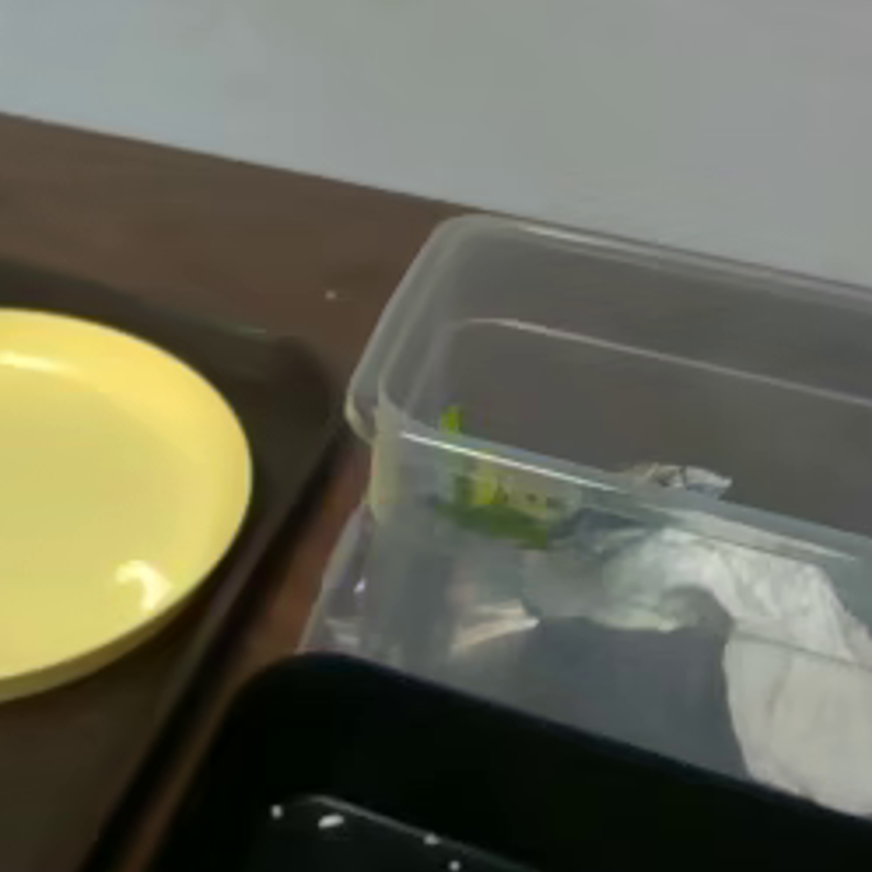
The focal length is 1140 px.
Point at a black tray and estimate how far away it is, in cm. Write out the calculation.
Pixel: (488, 803)
Endpoints: (176, 817), (845, 817)
Apparent span = 845 - 176 = 669 px
Actual span: about 14.6 cm
Depth = focal length * actual span / apparent span = 1140 * 14.6 / 669 = 24.9 cm
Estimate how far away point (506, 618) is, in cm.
29.3
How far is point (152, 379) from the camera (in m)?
0.41
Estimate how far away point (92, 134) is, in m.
0.66
